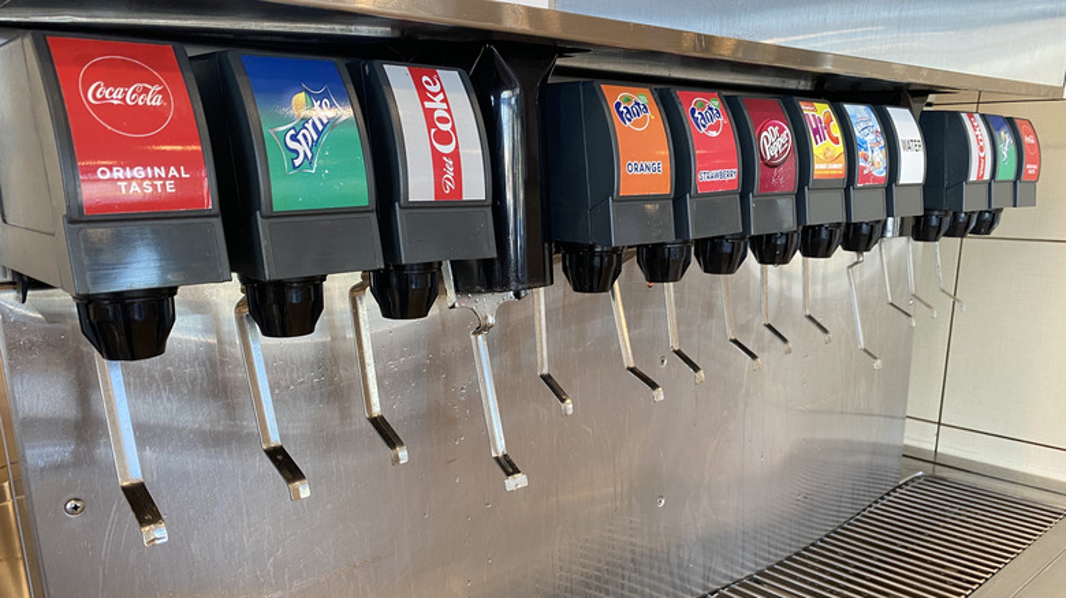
**Please check if the black dispenser nozzle near (x=127, y=322)'s width goes beyond 1 inch. (Y/N)**
Y

**Do you know how wide the beverage dispenser near (x=287, y=204) is? No need to be exact.**
approx. 3 inches

**Range to the black dispenser nozzle near (x=127, y=322)? No need to be exact.**
approx. 24 inches

